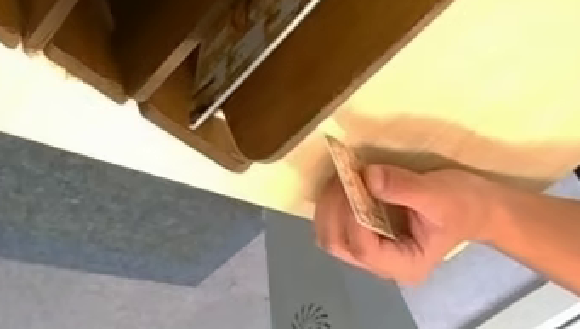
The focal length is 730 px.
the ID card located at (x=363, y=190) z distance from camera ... 41.5 cm
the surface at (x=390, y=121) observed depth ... 40.5 cm
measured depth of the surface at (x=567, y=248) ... 48.6 cm
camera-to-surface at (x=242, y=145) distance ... 16.5 cm
